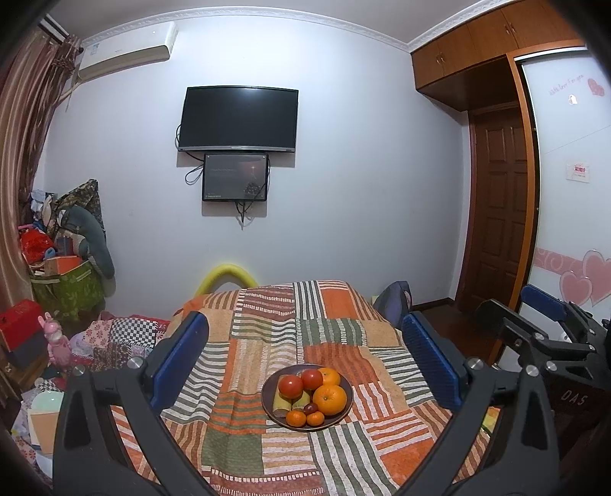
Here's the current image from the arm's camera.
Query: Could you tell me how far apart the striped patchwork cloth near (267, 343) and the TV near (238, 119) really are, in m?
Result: Roughly 1.250 m.
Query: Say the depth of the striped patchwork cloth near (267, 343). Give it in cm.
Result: About 61.6 cm.
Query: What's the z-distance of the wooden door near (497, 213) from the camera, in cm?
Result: It's 154.3 cm away.
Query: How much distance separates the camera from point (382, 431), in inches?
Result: That's 12.5 in.
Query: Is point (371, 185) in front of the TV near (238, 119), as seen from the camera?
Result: no
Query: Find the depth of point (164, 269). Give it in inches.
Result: I'd say 53.2 in.
